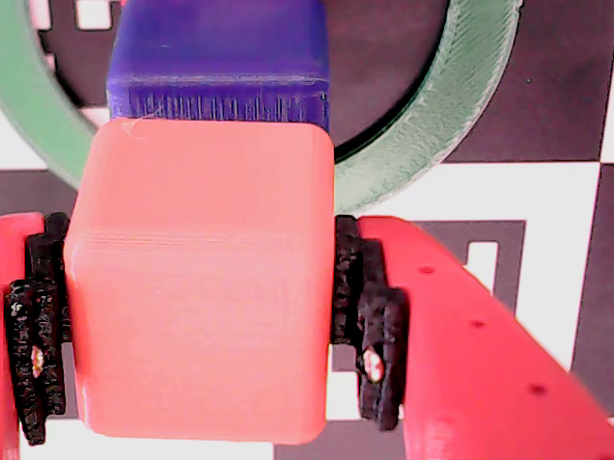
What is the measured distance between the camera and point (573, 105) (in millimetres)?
126

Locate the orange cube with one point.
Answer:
[201,287]

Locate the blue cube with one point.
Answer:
(220, 56)

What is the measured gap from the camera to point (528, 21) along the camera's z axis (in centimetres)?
11.9

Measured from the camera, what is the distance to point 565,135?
0.129 meters

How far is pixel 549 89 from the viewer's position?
125mm

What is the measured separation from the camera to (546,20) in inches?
4.68

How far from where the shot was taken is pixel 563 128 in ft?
0.421

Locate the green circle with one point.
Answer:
(452,104)
